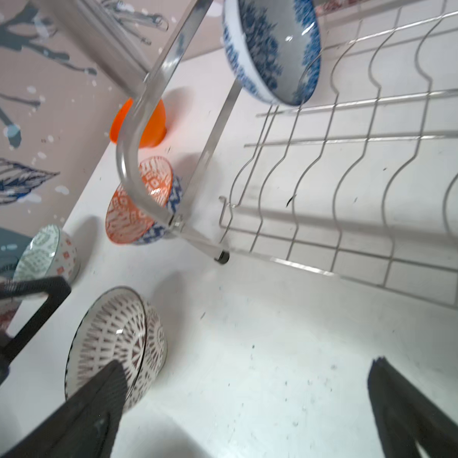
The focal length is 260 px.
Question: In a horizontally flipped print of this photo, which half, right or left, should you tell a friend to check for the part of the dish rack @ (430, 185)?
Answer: Left.

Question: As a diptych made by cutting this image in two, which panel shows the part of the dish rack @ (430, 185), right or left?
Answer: Right.

